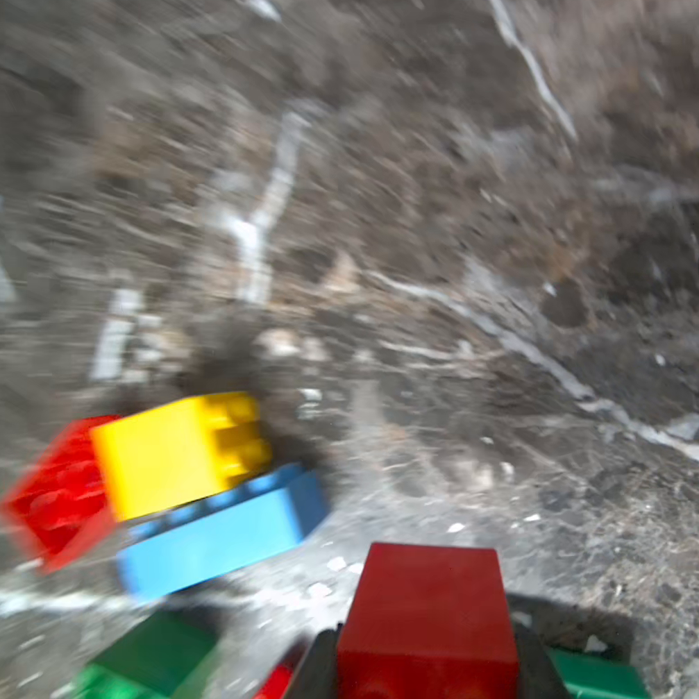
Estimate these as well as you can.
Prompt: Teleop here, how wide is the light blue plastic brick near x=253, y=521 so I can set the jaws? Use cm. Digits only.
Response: 2.5

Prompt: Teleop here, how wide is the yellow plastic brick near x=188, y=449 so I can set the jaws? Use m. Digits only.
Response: 0.032

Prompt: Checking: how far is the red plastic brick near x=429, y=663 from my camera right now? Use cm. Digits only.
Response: 8.1

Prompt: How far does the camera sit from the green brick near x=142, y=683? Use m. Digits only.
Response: 0.164

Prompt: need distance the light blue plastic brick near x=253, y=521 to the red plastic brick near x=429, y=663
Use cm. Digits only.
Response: 9.6

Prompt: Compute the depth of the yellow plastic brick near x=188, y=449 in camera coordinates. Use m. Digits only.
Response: 0.159

